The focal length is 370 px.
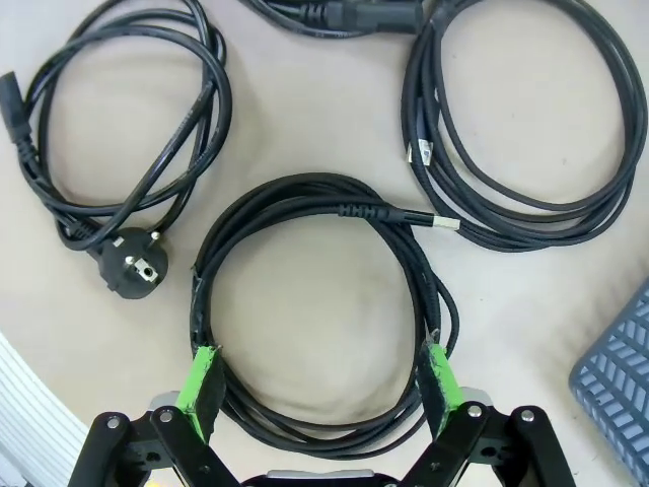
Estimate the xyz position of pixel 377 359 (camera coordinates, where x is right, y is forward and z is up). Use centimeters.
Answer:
(3.2, 21.4, -6.5)

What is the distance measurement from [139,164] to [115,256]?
5.8cm

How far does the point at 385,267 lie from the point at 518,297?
0.09m

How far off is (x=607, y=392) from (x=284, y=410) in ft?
0.70

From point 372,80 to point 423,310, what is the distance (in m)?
0.13

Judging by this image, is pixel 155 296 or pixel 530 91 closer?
pixel 530 91

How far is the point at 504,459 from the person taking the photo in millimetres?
87

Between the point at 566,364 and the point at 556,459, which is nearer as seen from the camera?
the point at 556,459

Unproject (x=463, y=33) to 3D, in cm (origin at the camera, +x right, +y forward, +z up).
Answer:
(7.8, 17.1, 12.2)

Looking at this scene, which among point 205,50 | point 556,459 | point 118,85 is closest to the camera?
point 556,459

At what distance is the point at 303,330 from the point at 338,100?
13.1 cm

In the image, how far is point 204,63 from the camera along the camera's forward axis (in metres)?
0.17

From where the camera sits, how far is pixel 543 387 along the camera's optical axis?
0.22m

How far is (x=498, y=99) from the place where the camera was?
178 mm

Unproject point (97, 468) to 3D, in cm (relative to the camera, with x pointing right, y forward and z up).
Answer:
(-5.6, 6.7, -5.3)

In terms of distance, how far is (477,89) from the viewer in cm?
17.8

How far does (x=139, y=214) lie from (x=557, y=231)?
0.25 metres

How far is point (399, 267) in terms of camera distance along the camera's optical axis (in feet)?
0.66

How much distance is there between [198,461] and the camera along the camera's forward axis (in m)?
0.08

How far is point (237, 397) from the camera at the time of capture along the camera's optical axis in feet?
0.71

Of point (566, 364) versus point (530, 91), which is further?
point (566, 364)

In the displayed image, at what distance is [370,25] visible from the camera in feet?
0.48

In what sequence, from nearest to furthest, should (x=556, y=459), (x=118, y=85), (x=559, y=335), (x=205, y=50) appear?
(x=556, y=459) < (x=205, y=50) < (x=118, y=85) < (x=559, y=335)
